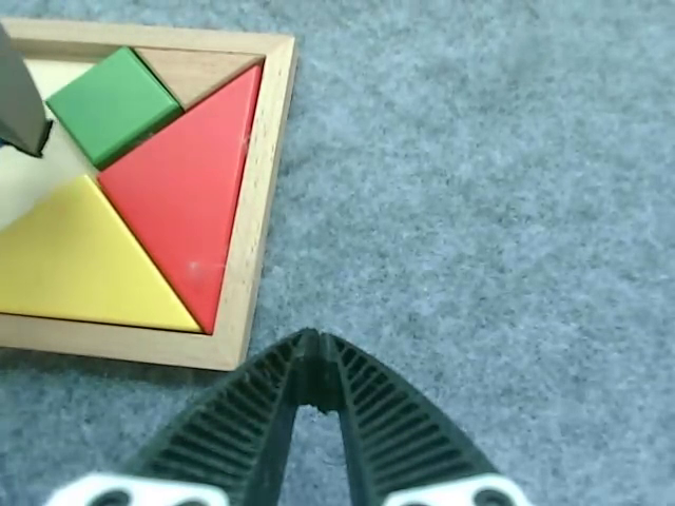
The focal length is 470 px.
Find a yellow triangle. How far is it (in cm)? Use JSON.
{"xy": [74, 264], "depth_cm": 14.9}
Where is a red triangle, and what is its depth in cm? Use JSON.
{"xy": [172, 189], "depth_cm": 15.5}
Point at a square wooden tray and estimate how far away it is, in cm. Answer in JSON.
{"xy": [61, 41], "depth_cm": 17.5}
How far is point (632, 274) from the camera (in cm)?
15.2
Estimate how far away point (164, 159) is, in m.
0.158
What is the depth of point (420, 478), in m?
0.080
